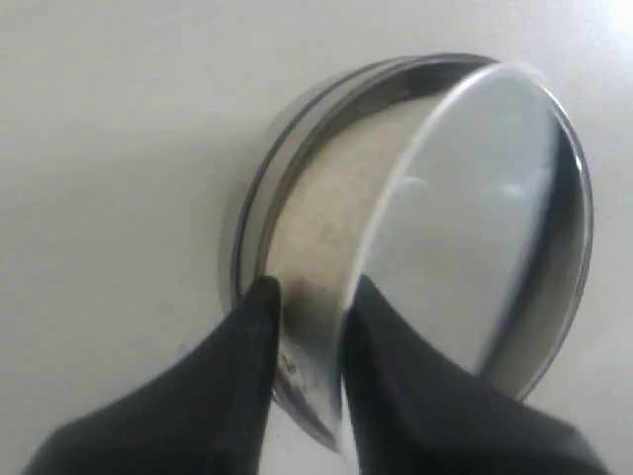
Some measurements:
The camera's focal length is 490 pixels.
Operator: Could you figure out which of the surface at (610,374) and the surface at (138,372) is farther away?
Robot: The surface at (610,374)
Operator: Which has the larger distance to the camera, the surface at (322,68) or the surface at (128,92)?
Robot: The surface at (322,68)
Operator: How far is it from the surface at (620,156) over to the surface at (610,374)? A rough figure will do. Spell it out.
Robot: Six inches
Operator: Find the real distance, not the image one, between the surface at (414,397) and the surface at (132,276). A rough figure will do. Spell it out.
Robot: Six inches
Operator: how far away is the surface at (414,397) from the camera in this shot
A rough figure will do. Spell it out.
Robot: Three inches
Operator: The surface at (620,156) — depth? A rough figure will do. Spell it out.
Robot: Twelve inches
Operator: The surface at (132,276): less than 4 inches from camera?
Robot: No
